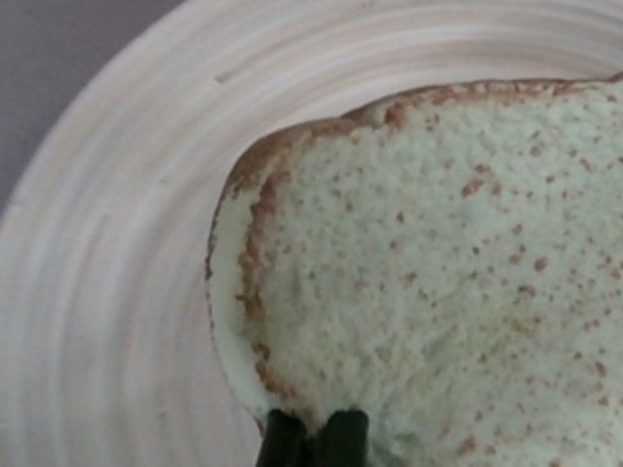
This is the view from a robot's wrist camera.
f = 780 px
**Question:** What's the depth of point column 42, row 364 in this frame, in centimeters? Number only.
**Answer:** 24.7

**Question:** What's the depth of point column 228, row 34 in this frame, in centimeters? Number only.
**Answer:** 21.1

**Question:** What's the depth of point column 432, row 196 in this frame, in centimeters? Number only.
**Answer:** 16.2

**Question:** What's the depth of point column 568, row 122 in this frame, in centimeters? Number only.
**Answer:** 16.5

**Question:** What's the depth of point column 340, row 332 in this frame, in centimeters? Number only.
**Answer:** 16.2

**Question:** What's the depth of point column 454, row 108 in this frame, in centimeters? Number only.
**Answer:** 16.3

